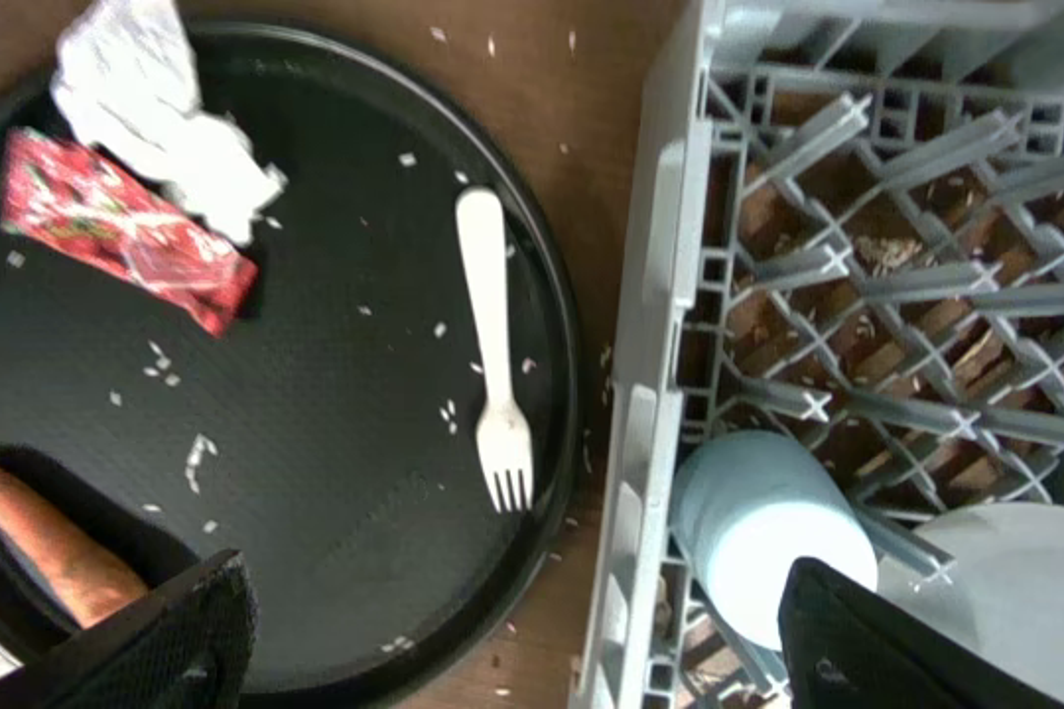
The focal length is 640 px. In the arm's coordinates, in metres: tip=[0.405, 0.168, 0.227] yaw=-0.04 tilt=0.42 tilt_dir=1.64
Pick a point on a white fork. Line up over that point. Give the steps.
White fork: at (503, 436)
Spot straight below the gripper: (531, 417)
Offset right in the image ≈ -0.013 m
Offset up in the image ≈ -0.009 m
Image right, in the arm's axes = (cos(yaw), sin(yaw)) = (cos(-0.04), sin(-0.04)) = (0.999, -0.040)
Image up, in the arm's axes = (-sin(yaw), cos(yaw)) = (0.040, 0.999)
Move = offset right · image right + offset up · image up = -0.013 · (0.999, -0.040) + (-0.009) · (0.040, 0.999) = (-0.013, -0.008) m
New position = tip + move = (0.405, 0.168) + (-0.013, -0.008) = (0.392, 0.160) m
Distance to move = √((-0.013)² + (-0.008)²) = 0.015 m
Lined up already (within 0.02 m)? 0.015 < 0.02, so yes
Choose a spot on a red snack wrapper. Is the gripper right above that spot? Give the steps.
Red snack wrapper: at (77, 205)
Spot straight below the gripper: (531, 417)
Offset right in the image ≈ -0.232 m
Offset up in the image ≈ 0.105 m
Image right, in the arm's axes = (cos(yaw), sin(yaw)) = (cos(-0.04), sin(-0.04)) = (0.999, -0.040)
Image up, in the arm's axes = (-sin(yaw), cos(yaw)) = (0.040, 0.999)
Move = offset right · image right + offset up · image up = -0.232 · (0.999, -0.040) + 0.105 · (0.040, 0.999) = (-0.228, 0.114) m
New position = tip + move = (0.405, 0.168) + (-0.228, 0.114) = (0.177, 0.282) m
Distance to move = √((-0.228)² + 0.114²) = 0.255 m
Lined up (within 0.02 m)? 0.255 ≥ 0.02, so no
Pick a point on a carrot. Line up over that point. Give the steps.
Carrot: at (95, 583)
Spot straight below the gripper: (531, 417)
Offset right in the image ≈ -0.214 m
Offset up in the image ≈ -0.085 m
Image right, in the arm's axes = (cos(yaw), sin(yaw)) = (cos(-0.04), sin(-0.04)) = (0.999, -0.040)
Image up, in the arm's axes = (-sin(yaw), cos(yaw)) = (0.040, 0.999)
Move = offset right · image right + offset up · image up = -0.214 · (0.999, -0.040) + (-0.085) · (0.040, 0.999) = (-0.217, -0.076) m
New position = tip + move = (0.405, 0.168) + (-0.217, -0.076) = (0.188, 0.092) m
Distance to move = √((-0.217)² + (-0.076)²) = 0.230 m
Lined up already (within 0.02 m)? 0.230 ≥ 0.02, so no
